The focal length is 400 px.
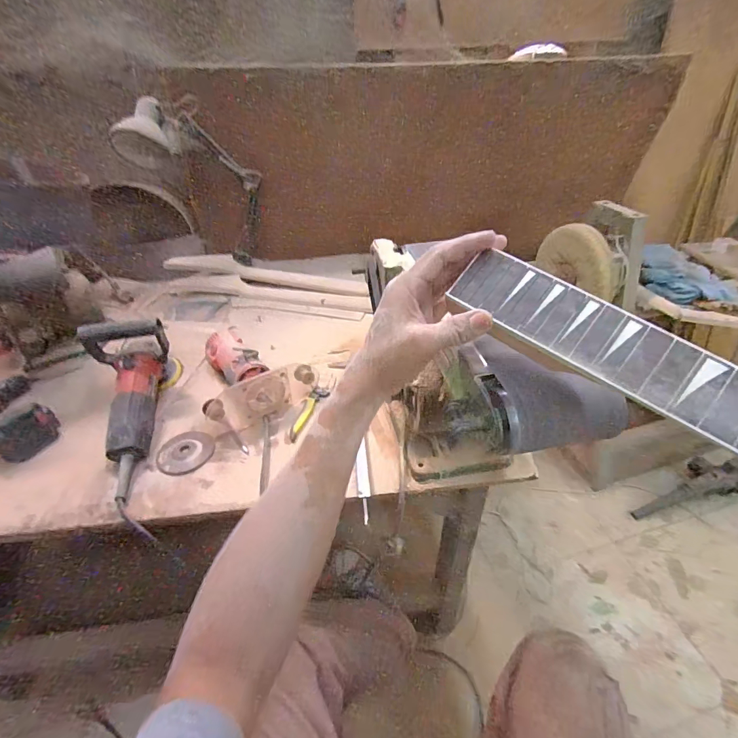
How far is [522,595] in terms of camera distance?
47.05 inches

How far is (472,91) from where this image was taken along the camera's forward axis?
3.480 feet

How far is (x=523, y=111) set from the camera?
1.108 metres

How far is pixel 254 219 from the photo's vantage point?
111.6 centimetres

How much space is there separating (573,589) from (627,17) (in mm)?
1661

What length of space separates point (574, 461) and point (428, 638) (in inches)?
33.42

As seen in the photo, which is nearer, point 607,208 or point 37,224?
point 37,224

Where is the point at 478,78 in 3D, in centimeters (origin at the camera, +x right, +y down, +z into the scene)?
(28.4, -75.2, 104.3)

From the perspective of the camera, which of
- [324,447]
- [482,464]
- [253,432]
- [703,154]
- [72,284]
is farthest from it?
[703,154]

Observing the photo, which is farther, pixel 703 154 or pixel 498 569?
pixel 703 154

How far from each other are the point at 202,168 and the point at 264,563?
1.012 m

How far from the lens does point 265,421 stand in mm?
703

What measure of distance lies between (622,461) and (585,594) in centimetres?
45.8

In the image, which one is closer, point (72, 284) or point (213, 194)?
point (72, 284)

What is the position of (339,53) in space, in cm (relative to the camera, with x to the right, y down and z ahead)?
(-7.6, -80.9, 103.4)

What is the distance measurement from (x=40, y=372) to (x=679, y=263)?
5.253 feet

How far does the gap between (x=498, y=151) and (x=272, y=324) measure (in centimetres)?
82.9

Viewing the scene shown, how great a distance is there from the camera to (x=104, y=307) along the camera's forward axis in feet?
3.439

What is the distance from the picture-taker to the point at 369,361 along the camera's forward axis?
326mm

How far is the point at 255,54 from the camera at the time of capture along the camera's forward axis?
104.5cm

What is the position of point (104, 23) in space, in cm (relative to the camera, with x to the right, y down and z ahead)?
(-59.8, -78.2, 91.2)

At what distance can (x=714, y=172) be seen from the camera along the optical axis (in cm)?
145.6

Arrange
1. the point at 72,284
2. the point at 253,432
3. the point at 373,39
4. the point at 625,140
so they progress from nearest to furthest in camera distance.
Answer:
the point at 253,432
the point at 72,284
the point at 373,39
the point at 625,140
